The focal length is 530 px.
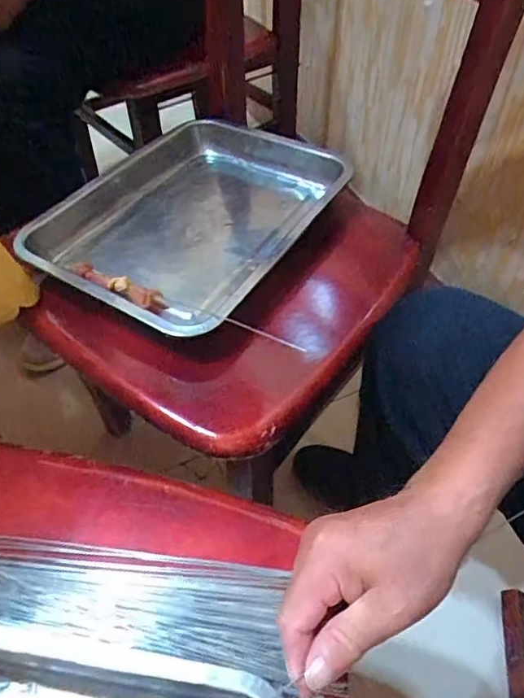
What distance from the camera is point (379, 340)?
1.674 feet

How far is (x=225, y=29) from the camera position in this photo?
2.922 ft

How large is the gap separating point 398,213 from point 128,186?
64.4 centimetres

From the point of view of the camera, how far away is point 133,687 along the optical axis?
0.315 meters

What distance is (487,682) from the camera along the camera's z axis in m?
0.685

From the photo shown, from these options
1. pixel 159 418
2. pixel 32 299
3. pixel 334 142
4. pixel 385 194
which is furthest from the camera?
pixel 334 142

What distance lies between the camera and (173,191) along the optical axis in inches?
27.93

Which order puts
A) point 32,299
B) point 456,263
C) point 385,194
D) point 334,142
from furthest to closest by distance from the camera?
point 334,142, point 385,194, point 456,263, point 32,299

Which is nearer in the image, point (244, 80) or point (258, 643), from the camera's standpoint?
point (258, 643)

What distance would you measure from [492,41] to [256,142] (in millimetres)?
326

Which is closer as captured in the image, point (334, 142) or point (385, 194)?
point (385, 194)

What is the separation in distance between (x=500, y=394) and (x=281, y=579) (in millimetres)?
201

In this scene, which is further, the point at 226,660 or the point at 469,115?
the point at 469,115

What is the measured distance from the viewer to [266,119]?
4.143 ft

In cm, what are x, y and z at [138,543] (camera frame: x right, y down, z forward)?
(-9.3, 14.8, 39.7)

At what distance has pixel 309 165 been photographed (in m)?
0.698

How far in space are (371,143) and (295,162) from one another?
1.766 ft

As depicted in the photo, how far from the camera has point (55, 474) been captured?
44.2 centimetres

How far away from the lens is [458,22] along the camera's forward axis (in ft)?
2.817

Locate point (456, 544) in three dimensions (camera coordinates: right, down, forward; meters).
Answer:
(0.106, 0.106, 0.276)

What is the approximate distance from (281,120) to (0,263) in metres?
0.988

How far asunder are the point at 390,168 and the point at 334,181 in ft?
1.818

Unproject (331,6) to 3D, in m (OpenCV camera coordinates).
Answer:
(0.154, -0.748, 1.175)
